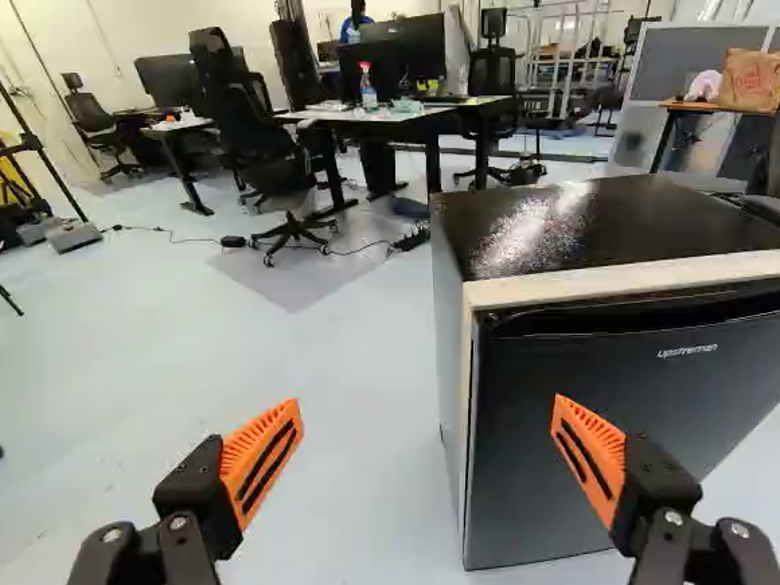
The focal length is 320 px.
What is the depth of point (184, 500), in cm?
10.3
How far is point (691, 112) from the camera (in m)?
2.33
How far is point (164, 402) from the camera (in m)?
1.31
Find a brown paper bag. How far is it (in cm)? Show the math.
Location: (751, 81)
Edge pixels: (761, 112), (763, 50)
Size in the image = sqrt((763 - 761)^2 + (112 - 50)^2) = 62 px
Actual size ≈ 35.0 cm
Distance from the camera = focal length * actual size / size in the image = 320 * 35.0 / 62 = 180.6 cm
